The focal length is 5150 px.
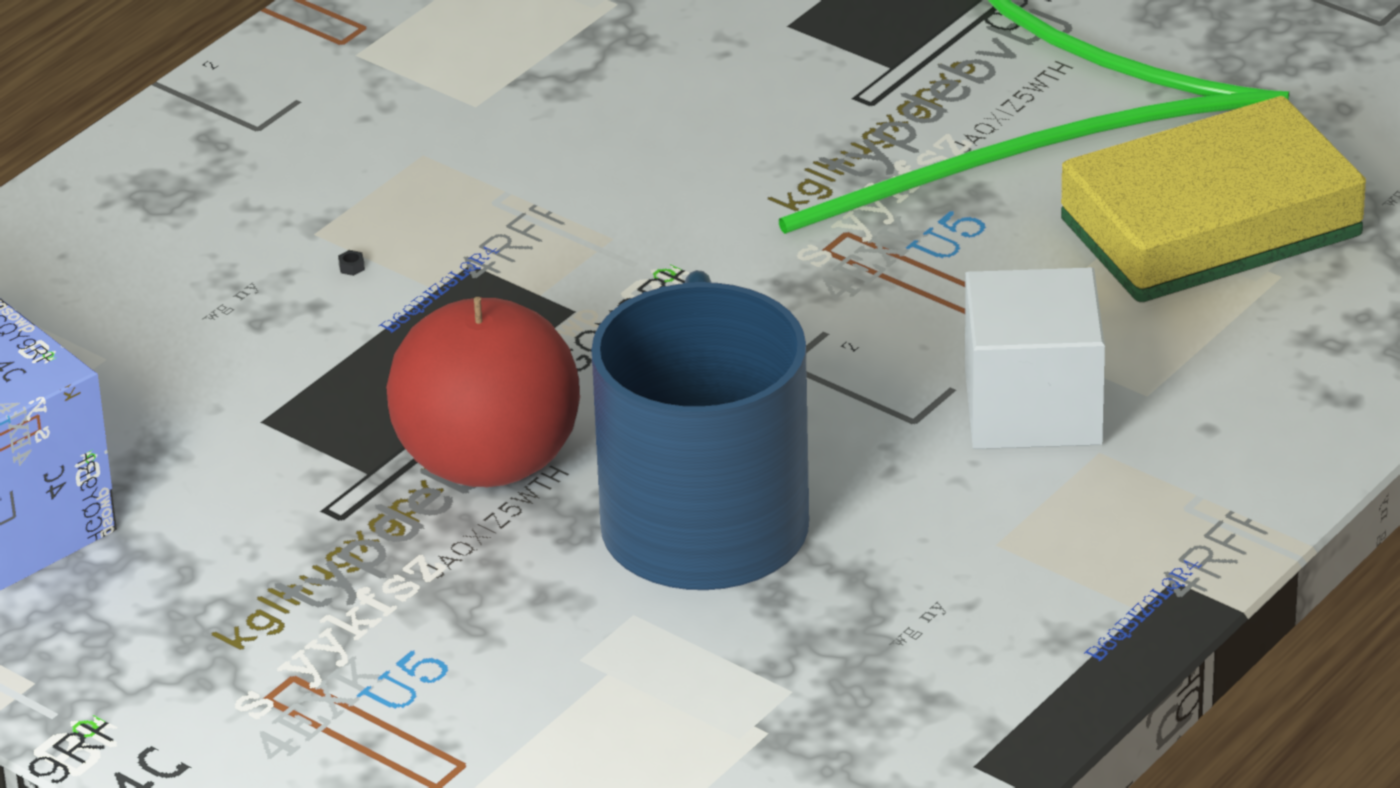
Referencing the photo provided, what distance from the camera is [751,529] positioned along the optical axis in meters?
1.840

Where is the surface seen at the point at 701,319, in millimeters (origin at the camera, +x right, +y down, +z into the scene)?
(1, -27, 1869)

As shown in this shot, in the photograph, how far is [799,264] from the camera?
2006 millimetres

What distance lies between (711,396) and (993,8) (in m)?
0.324

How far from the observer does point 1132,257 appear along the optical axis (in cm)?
197.1

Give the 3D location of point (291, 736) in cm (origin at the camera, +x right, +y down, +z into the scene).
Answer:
(-14.2, 11.9, 179.5)

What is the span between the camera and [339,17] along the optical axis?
2.153m

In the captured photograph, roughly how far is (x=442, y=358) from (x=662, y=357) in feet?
0.263

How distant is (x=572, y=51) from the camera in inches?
83.77

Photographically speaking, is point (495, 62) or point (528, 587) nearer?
point (528, 587)

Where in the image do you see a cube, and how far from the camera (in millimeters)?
[1034,358], 1885 millimeters

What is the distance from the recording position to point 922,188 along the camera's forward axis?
6.707 ft

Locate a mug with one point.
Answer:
(701, 434)

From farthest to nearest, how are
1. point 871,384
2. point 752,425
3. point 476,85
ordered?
point 476,85
point 871,384
point 752,425

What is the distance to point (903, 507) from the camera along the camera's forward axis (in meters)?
1.886

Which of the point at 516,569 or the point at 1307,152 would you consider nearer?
the point at 516,569

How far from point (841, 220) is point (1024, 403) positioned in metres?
0.162

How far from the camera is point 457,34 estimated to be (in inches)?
84.25

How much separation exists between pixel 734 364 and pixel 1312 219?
25.8 cm
